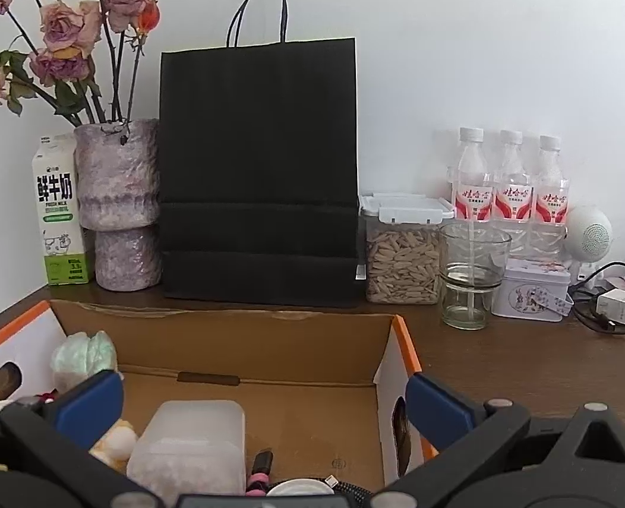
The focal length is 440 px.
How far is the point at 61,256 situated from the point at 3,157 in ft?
0.91

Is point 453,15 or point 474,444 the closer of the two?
point 474,444

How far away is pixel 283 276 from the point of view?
55.1 cm

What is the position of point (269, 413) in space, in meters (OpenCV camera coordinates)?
(-0.033, 0.128, 0.337)

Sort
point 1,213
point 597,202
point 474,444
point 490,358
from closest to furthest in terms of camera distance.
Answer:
point 474,444 → point 490,358 → point 597,202 → point 1,213

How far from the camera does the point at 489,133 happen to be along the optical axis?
0.57 metres

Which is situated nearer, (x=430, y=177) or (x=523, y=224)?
(x=523, y=224)

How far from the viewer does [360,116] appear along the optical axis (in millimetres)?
597

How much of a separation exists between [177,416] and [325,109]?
37.1cm

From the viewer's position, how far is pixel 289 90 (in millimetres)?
498

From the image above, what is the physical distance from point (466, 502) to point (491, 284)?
0.47 m

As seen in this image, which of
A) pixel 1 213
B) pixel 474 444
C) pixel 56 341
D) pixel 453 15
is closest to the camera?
pixel 474 444

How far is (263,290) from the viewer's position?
0.56m

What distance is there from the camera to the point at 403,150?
1.983 ft

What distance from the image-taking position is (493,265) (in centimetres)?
48.6

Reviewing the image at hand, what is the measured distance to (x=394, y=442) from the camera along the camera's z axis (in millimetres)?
271

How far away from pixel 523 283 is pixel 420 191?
0.657ft

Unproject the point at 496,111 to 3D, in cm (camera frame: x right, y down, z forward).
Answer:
(26.7, -20.3, 57.2)

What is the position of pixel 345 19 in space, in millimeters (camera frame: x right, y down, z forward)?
(53, -328, 559)

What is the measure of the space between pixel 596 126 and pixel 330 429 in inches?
23.10

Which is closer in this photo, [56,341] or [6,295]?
[56,341]

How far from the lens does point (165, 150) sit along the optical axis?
529mm

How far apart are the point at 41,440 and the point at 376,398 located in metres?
0.32
